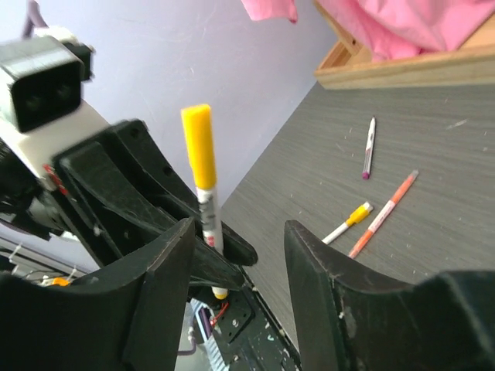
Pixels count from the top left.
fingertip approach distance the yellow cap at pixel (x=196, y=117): 2.3 centimeters.
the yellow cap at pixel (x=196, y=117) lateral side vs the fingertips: Left.
